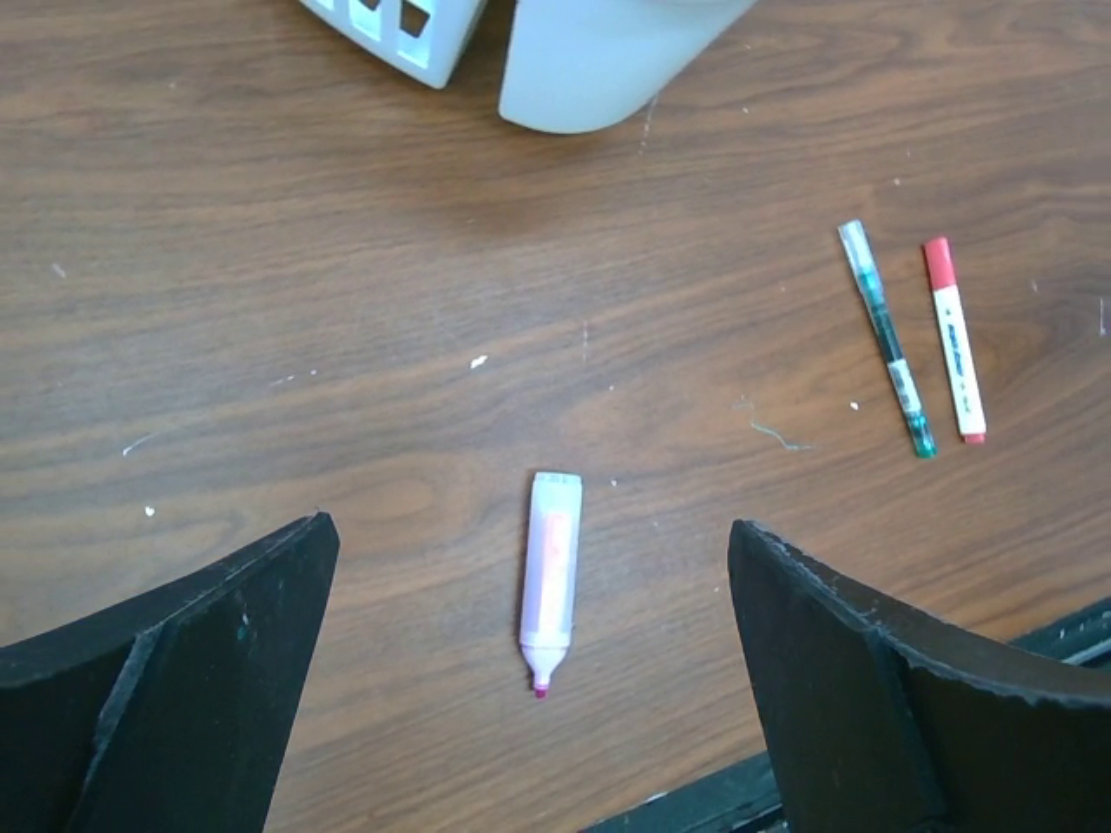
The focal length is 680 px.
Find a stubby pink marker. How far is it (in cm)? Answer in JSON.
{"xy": [940, 259], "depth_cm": 39.3}
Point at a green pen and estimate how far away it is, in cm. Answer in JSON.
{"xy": [854, 242], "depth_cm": 38.2}
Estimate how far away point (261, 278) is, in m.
0.291
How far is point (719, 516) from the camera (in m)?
0.349
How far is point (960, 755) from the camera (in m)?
0.062
